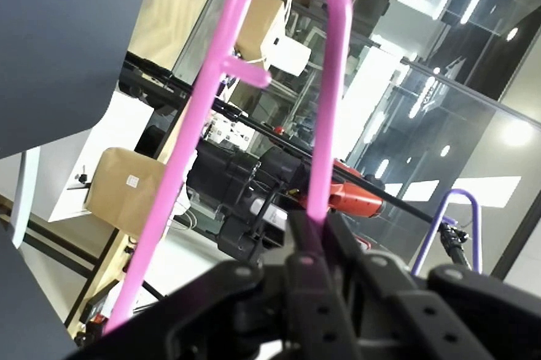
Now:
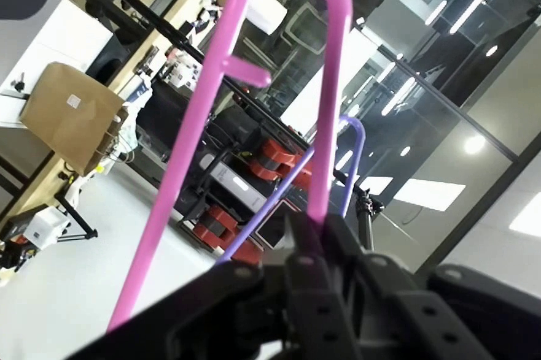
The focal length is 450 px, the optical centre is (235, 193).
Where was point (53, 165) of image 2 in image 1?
[119, 242]
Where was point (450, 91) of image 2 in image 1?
[476, 83]
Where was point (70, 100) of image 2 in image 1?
[129, 181]
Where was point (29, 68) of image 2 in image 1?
[88, 161]
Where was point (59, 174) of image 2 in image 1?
[125, 249]
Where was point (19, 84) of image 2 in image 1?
[82, 177]
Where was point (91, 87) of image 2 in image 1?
[146, 164]
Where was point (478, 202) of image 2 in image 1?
[540, 192]
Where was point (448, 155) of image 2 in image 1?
[492, 148]
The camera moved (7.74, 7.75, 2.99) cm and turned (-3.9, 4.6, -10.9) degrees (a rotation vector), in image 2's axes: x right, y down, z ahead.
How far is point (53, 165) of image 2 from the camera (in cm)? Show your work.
In image 1: (119, 242)
Lens distortion: small
With the camera's turn undone = (119, 242) rotated by (3.9, -4.6, 10.9) degrees = (76, 185)
Shift in x = 76 - 53 = 23 px
Pixels from centre = 76 - 235 = -159 px
Depth = (focal length × move right - pixels from centre × move ahead) / shift = (450 × 7.74 - (-159) × 2.99) / 23 = (3483 - (-475.41)) / 23 = 3958.41 / 23 = 172.1 cm
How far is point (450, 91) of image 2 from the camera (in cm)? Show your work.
In image 1: (476, 83)
Lens distortion: small
With the camera's turn undone = (476, 83) rotated by (3.9, -4.6, 10.9) degrees = (453, 99)
Shift in y = 99 - 91 = 8 px, too small to triangulate
Depth ≈ 355.1 cm
